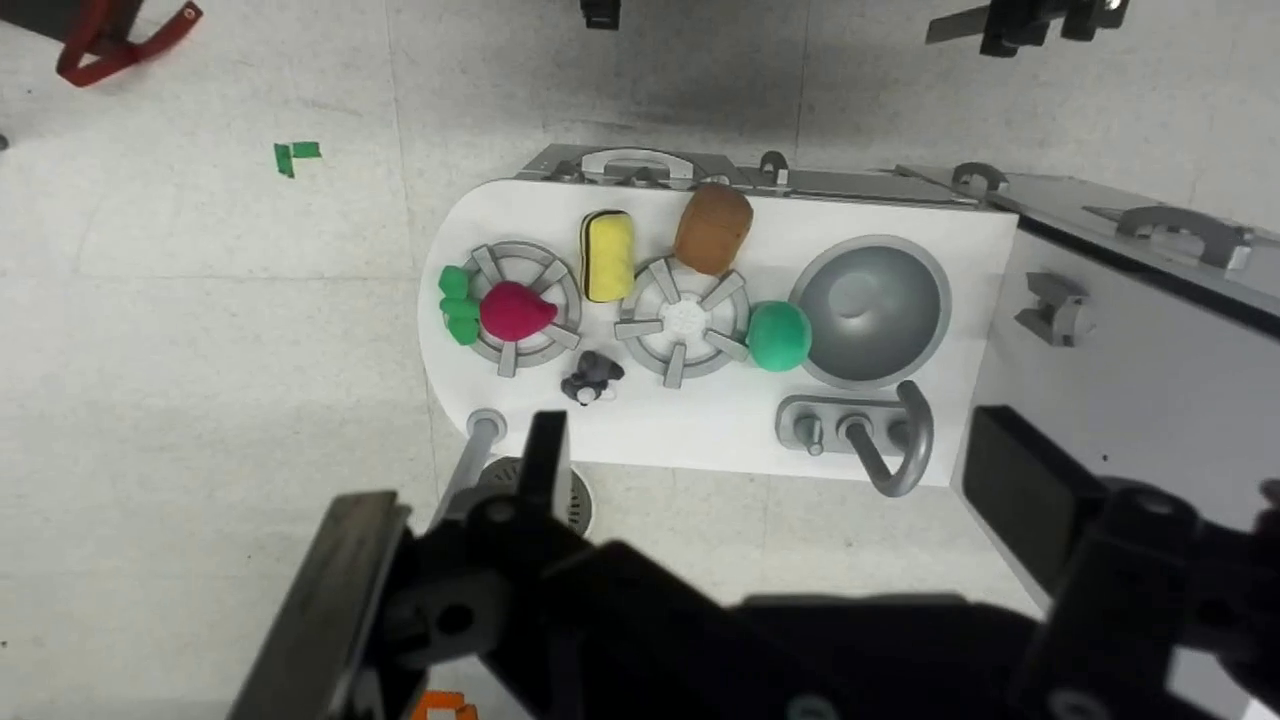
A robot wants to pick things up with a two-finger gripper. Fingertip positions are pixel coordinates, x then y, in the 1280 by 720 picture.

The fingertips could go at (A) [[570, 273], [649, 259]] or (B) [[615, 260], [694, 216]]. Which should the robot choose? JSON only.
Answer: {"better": "A", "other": "finger_hits_object"}

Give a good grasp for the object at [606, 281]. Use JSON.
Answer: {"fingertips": [[575, 254], [644, 253]]}

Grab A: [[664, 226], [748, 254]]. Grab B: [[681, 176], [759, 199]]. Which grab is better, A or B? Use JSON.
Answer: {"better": "A", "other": "slips"}

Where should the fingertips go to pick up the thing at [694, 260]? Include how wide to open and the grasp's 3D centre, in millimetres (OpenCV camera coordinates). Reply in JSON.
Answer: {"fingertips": [[672, 213], [749, 245]], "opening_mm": 76, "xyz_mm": [62, -121, 664]}

